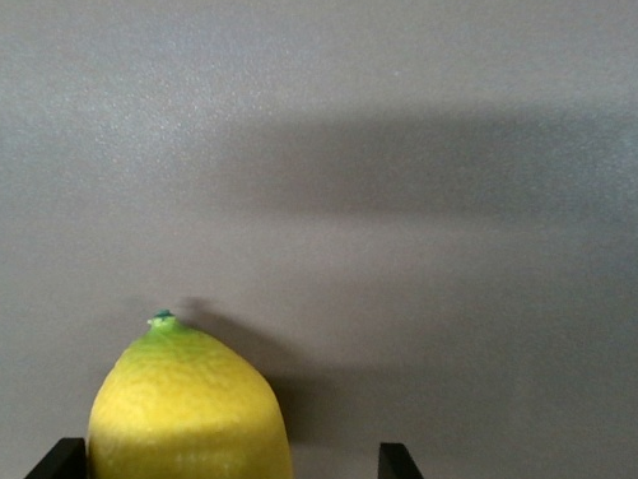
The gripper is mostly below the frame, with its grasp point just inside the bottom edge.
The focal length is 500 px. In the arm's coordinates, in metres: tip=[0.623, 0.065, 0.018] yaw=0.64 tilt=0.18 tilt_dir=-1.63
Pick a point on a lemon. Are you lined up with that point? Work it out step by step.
Lemon: pixel (190, 459)
Where the gripper would land: (234, 466)
Error right in the picture: about -0.005 m
Error up in the picture: about 0.021 m
Picture right, in the arm's axes = (cos(yaw), sin(yaw)) = (cos(0.64), sin(0.64)) = (0.802, 0.597)
Picture up, in the arm's axes = (-sin(yaw), cos(yaw)) = (-0.597, 0.802)
Move = error right * picture right + error up * picture up = -0.005 * (0.802, 0.597) + 0.021 * (-0.597, 0.802) = (-0.017, 0.014) m
Target = tip + move = (0.623, 0.065) + (-0.017, 0.014) = (0.606, 0.079) m
Length of the move = sqrt((-0.017)^2 + 0.014^2) = 0.022 m
Lined up (within 0.02 m)? 0.022 >= 0.02, so no
